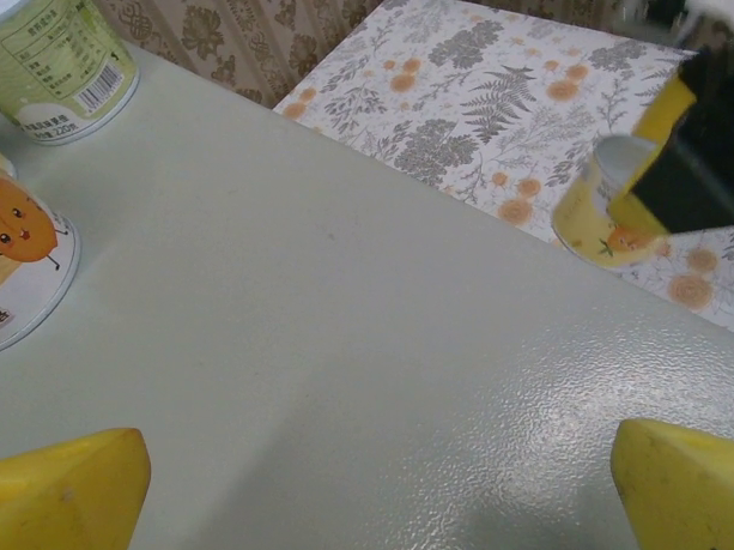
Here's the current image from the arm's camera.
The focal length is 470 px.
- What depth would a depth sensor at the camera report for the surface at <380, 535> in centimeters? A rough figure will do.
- 12 centimetres from the camera.
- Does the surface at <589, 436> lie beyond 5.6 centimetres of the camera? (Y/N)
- Y
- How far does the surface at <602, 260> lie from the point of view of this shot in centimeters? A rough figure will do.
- Its depth is about 33 centimetres.
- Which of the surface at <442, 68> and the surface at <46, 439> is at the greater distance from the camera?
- The surface at <442, 68> is deeper.
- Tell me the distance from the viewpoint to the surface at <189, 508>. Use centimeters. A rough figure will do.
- The depth is 14 centimetres.
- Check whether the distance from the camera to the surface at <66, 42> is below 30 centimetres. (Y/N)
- Y
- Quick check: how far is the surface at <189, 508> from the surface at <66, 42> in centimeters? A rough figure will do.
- Looks like 22 centimetres.
